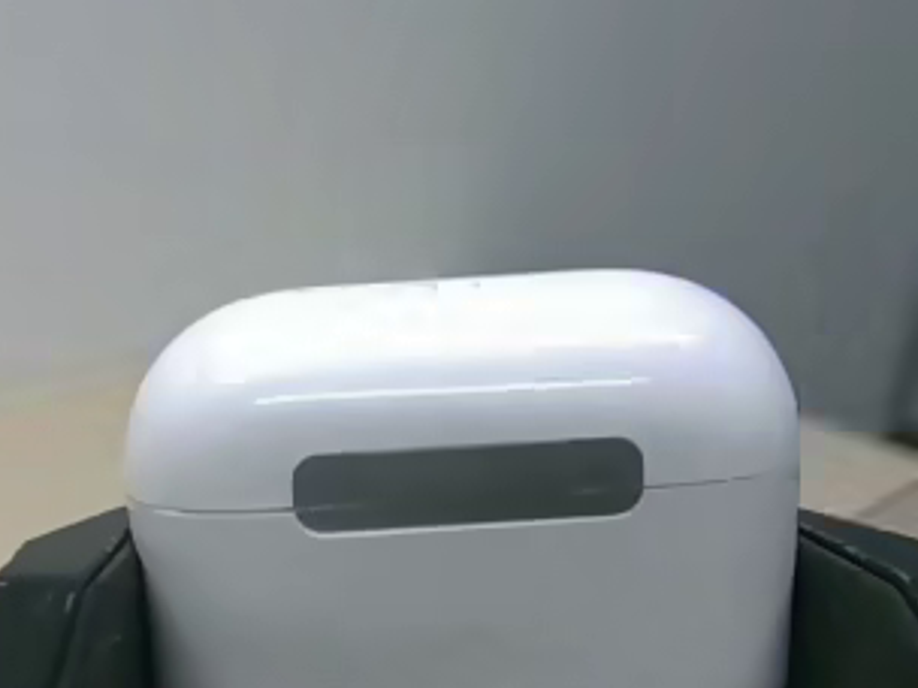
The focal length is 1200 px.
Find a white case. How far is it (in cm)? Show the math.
Pixel: (466, 526)
Edge pixels: (147, 565), (792, 533)
Span in the image = sqrt((792 - 147)^2 + (565 - 533)^2) = 646 px
Real span: about 4.6 cm
Distance from the camera = focal length * real span / span in the image = 1200 * 4.6 / 646 = 8.5 cm
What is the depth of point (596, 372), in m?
0.08
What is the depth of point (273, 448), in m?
0.08
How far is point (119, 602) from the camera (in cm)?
8.5
